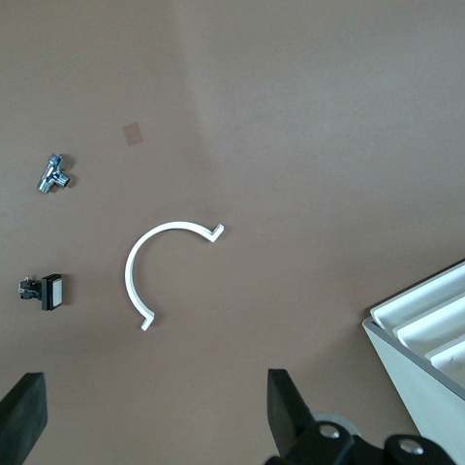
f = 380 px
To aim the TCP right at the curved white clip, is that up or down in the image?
up
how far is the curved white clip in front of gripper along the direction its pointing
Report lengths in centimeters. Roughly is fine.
41 centimetres
